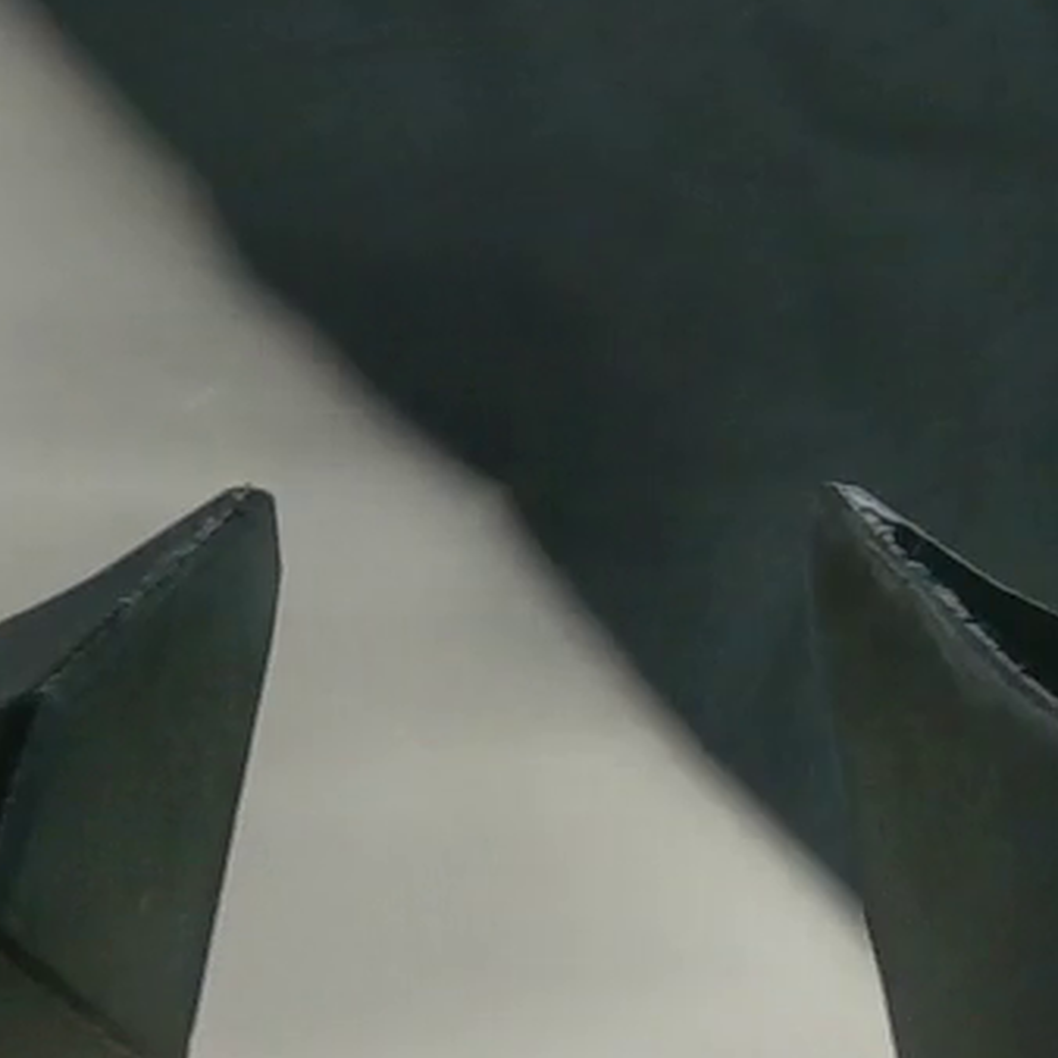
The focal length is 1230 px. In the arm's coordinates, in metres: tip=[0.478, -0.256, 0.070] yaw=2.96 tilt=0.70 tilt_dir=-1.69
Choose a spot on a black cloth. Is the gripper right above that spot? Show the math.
Black cloth: at (921, 57)
Where the gripper would land: (553, 447)
Gap right in the picture ≈ 0.053 m
Gap up in the picture ≈ 0.058 m
Picture right, in the arm's axes = (cos(yaw), sin(yaw)) = (cos(2.96), sin(2.96)) = (-0.984, 0.181)
Picture up, in the arm's axes = (-sin(yaw), cos(yaw)) = (-0.181, -0.984)
Move = gap right * picture right + gap up * picture up = 0.053 * (-0.984, 0.181) + 0.058 * (-0.181, -0.984) = (-0.063, -0.047) m
Target = tip + move = (0.478, -0.256) + (-0.063, -0.047) = (0.415, -0.303) m
Length of the move = sqrt((-0.063)^2 + (-0.047)^2) = 0.079 m
Lined up (within 0.02 m)? 0.079 >= 0.02, so no
